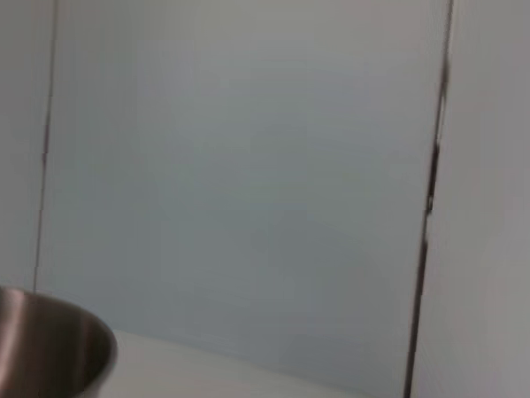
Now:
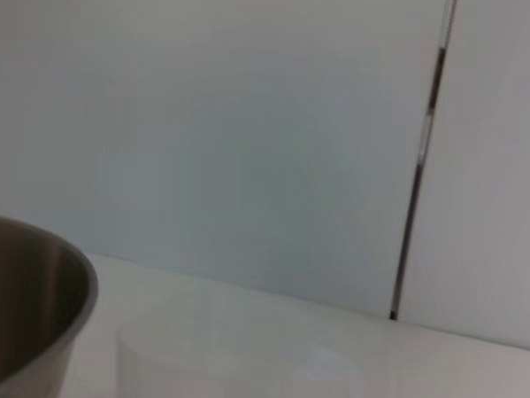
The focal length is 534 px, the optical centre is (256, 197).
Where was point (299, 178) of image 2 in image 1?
[314, 258]
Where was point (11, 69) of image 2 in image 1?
[71, 164]
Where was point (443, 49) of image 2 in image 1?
[437, 145]
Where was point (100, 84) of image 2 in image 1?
[144, 176]
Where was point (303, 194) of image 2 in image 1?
[318, 273]
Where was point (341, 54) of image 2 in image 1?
[349, 149]
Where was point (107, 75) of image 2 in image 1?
[150, 168]
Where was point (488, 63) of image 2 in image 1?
[479, 157]
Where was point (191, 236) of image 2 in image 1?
[219, 311]
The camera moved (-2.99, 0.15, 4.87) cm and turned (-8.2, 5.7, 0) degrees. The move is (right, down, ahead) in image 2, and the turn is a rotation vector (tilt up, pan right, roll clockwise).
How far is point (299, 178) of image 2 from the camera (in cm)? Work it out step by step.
Same point in image 1: (314, 258)
Lens distortion: small
With the camera's turn undone = (314, 258) rotated by (8.2, -5.7, 0) degrees = (260, 181)
Shift in x = 260 − 299 = -39 px
Pixels from centre = 260 − 256 = 4 px
Depth = (focal length × move right − pixels from centre × move ahead) / shift = (534 × (-2.99) − 4 × 4.87) / (-39) = (-1596.66 − 19.48) / (-39) = -1616.14 / (-39) = 41.4 cm
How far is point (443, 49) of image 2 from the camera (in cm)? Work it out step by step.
Same point in image 1: (437, 145)
Lens distortion: small
With the camera's turn undone = (437, 145) rotated by (8.2, -5.7, 0) degrees = (383, 69)
Shift in x = 383 − 443 = -60 px
Pixels from centre = 383 − 256 = 127 px
Depth = (focal length × move right − pixels from centre × move ahead) / shift = (534 × (-2.99) − 127 × 4.87) / (-60) = (-1596.66 − 618.49) / (-60) = -2215.15 / (-60) = 36.9 cm
